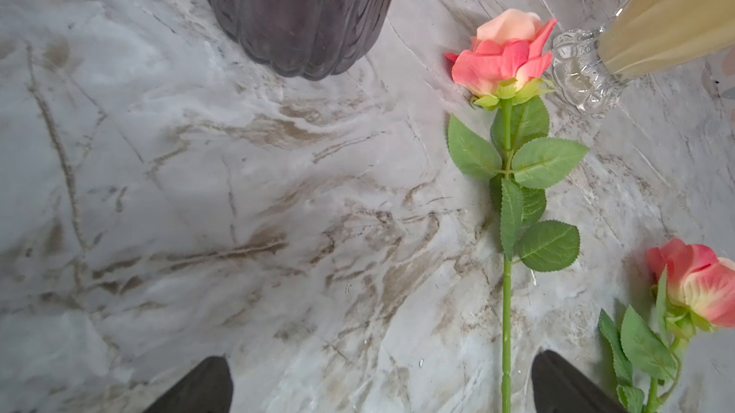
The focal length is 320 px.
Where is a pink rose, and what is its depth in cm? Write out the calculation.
Position in the image: (708, 287)
Edge pixels: (692, 311), (718, 258)
Size in pixels = √((718 − 692)² + (311 − 258)²) = 59 px
Real size ≈ 4.6 cm
Depth = focal length × real size / size in pixels = 320 × 4.6 / 59 = 24.9 cm
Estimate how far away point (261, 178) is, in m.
0.17
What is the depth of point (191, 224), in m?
0.15
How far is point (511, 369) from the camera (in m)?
0.21
